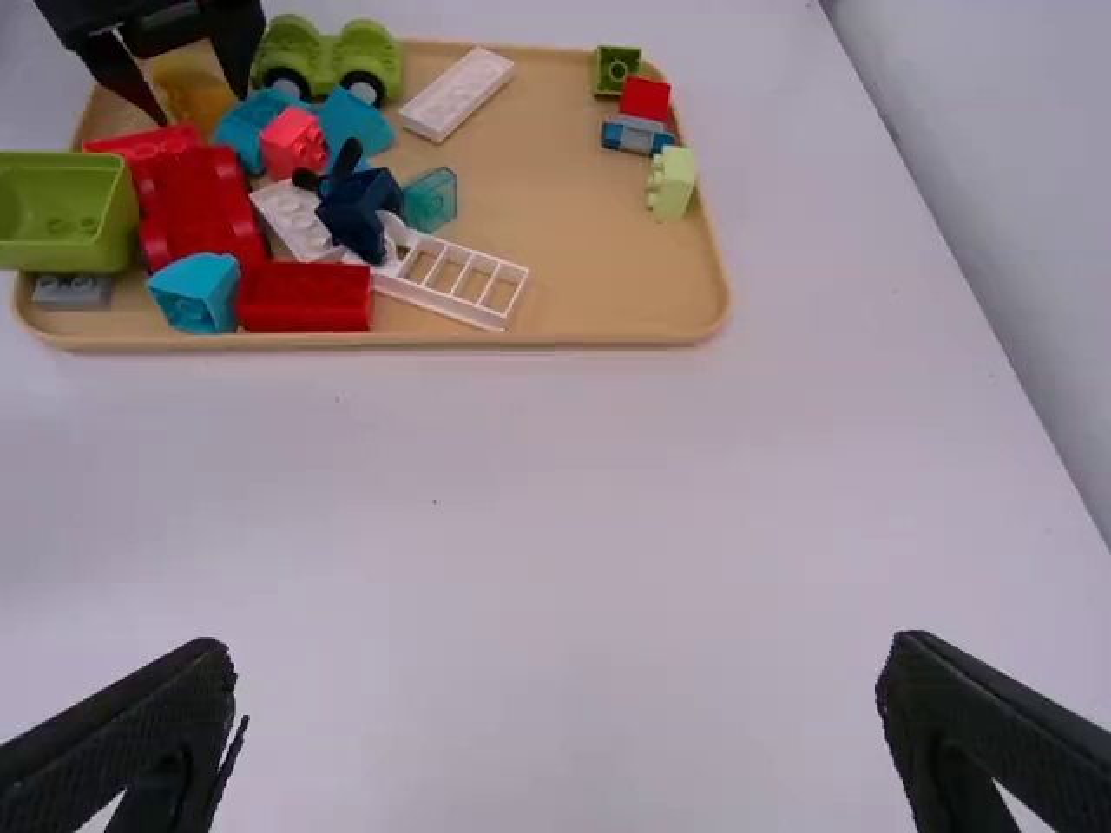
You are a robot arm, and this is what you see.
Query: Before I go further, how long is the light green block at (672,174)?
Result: It's 4.4 cm long.
